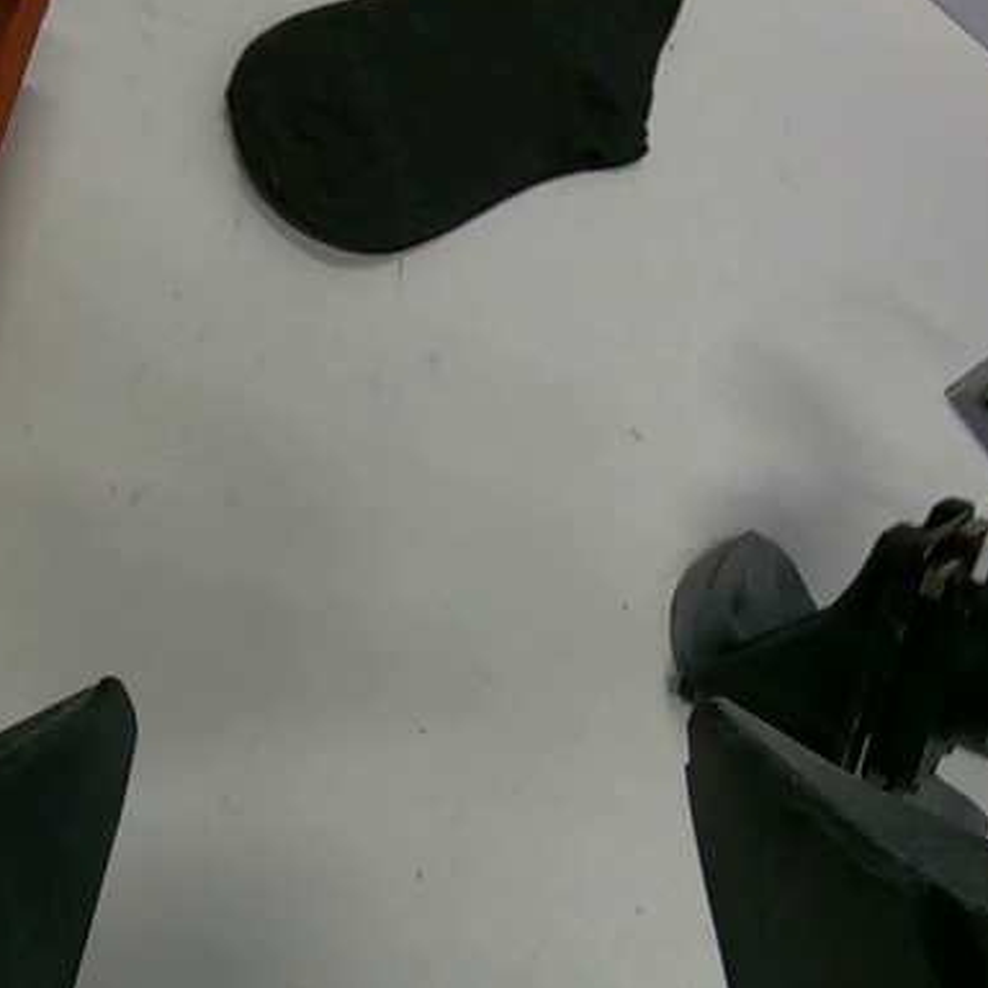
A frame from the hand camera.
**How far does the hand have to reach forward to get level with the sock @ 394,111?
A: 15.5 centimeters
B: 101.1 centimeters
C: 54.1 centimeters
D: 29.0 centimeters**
D: 29.0 centimeters

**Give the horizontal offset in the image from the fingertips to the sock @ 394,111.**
left 1.7 centimeters

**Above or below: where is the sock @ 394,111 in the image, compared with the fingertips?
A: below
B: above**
B: above

